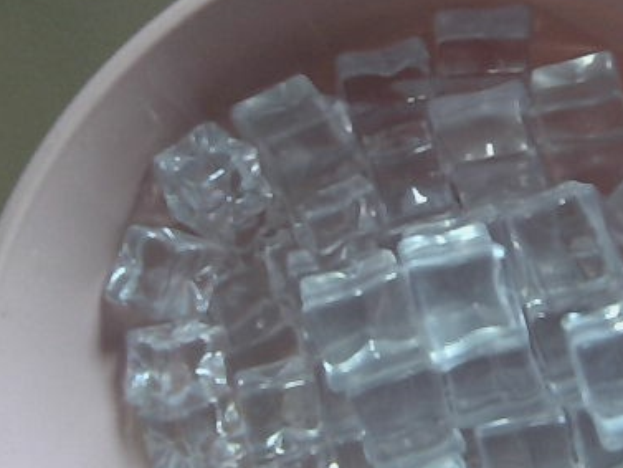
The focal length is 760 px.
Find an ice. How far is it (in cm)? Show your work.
Location: (217, 189)
Edge pixels: (163, 151), (263, 214)
Span in pixels = sqrt((263 - 163)**2 + (214 - 151)**2) = 118 px
Physical span ~ 2.7 cm
Depth = focal length * physical span / span in pixels = 760 * 2.7 / 118 = 17.4 cm
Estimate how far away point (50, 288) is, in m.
0.15
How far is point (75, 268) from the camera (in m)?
0.16
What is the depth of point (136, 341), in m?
0.18
